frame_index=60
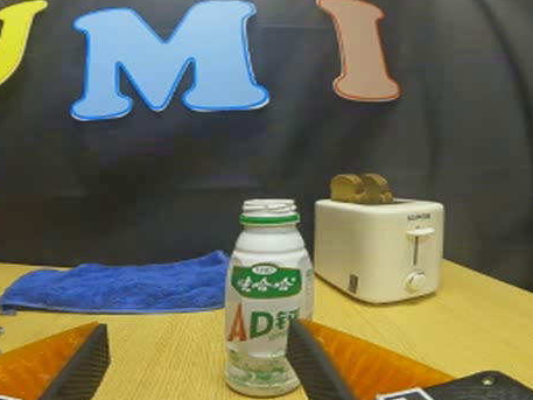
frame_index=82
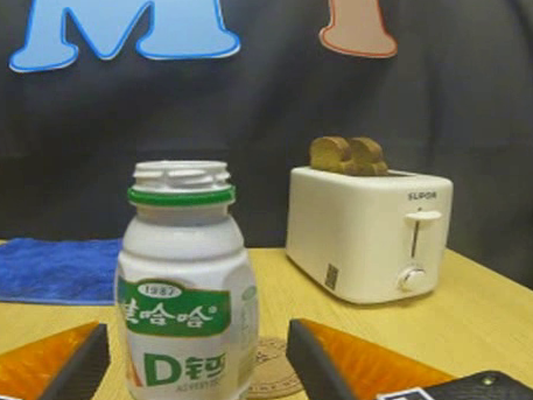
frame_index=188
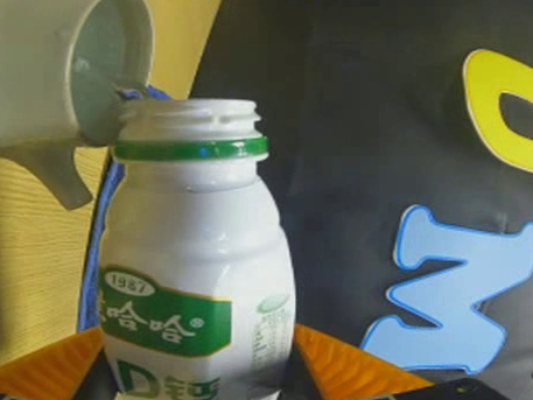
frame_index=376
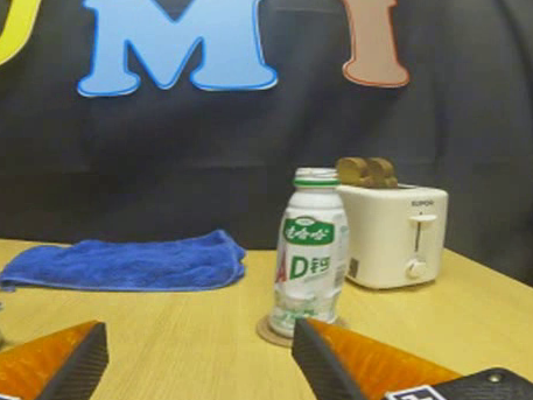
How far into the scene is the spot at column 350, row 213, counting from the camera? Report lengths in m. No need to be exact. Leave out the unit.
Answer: 0.46
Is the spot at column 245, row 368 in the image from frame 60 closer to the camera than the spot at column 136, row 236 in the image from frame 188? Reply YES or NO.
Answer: NO
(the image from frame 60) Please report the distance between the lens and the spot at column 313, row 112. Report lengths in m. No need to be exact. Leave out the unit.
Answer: 0.63
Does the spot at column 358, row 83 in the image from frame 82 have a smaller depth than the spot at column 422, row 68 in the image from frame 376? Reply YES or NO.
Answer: YES
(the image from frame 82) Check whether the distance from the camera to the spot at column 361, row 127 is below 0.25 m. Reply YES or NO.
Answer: NO
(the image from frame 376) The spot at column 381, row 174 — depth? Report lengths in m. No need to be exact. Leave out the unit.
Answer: 0.52
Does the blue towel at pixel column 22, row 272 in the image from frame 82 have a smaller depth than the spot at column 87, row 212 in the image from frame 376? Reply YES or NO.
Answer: YES
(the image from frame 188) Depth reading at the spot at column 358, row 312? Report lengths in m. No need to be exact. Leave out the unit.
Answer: 0.49
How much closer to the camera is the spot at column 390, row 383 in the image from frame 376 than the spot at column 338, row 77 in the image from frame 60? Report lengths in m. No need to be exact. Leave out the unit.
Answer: 0.54
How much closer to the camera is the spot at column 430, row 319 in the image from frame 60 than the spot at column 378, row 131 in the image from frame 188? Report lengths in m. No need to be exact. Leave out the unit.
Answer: 0.15
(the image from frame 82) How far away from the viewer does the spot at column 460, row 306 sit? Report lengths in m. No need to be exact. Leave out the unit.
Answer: 0.32
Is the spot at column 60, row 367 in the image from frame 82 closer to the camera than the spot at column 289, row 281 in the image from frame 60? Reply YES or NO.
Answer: YES
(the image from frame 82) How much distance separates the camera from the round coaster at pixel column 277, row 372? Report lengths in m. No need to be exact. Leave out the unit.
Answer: 0.22
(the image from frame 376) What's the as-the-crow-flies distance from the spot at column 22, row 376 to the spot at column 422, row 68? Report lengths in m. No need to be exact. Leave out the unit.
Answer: 0.80
